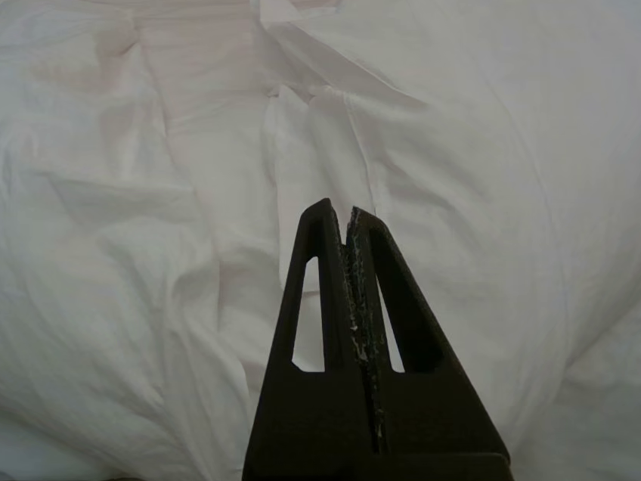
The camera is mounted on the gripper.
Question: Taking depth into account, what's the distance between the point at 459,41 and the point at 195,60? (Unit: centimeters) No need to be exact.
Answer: 42 cm

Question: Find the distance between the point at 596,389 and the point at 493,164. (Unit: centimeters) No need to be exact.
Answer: 20 cm

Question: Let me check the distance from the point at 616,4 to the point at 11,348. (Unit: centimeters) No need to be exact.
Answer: 55 cm

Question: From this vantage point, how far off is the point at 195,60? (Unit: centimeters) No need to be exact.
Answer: 68 cm

